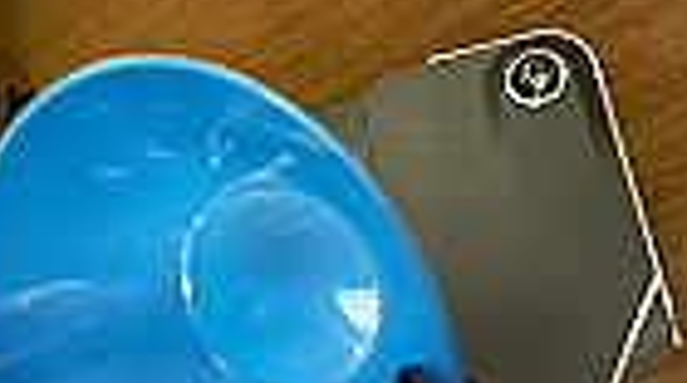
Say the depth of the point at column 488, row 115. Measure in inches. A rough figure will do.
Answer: About 17 in
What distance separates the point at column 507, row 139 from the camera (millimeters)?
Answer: About 418 mm
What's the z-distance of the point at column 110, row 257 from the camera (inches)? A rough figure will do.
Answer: About 7 in
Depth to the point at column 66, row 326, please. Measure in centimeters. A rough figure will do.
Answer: About 17 cm
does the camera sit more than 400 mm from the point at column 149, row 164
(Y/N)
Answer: N
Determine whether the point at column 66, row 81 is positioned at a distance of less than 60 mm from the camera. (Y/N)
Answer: N
